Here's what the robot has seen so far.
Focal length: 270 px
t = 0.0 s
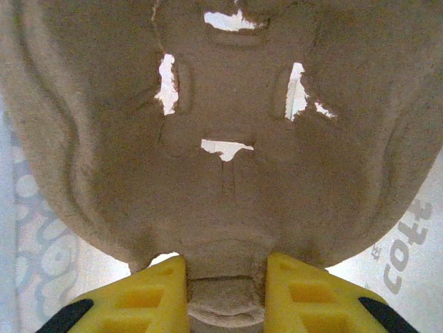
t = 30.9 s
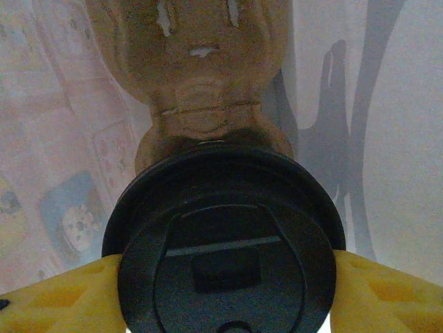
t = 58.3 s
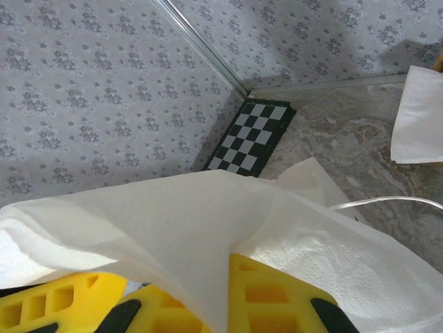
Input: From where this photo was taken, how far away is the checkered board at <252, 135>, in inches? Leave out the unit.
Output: 30.0
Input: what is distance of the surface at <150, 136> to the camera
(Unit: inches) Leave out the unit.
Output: 30.7
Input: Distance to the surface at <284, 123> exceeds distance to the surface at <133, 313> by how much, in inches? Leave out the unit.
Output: 26.6
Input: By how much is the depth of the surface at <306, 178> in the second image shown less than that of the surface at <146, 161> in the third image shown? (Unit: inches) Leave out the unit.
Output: 27.1
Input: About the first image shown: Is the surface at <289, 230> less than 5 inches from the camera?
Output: yep
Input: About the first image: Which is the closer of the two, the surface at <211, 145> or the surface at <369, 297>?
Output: surface at <369, 297>
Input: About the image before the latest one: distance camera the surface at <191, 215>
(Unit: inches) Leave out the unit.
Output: 2.9
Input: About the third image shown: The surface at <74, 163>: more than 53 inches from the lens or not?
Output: nope
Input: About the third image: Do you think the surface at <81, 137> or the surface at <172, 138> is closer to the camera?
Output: surface at <81, 137>
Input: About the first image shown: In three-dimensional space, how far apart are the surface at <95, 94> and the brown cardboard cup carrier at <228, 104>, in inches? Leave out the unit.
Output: 1.9
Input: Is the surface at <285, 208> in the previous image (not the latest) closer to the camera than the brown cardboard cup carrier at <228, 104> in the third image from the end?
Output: yep
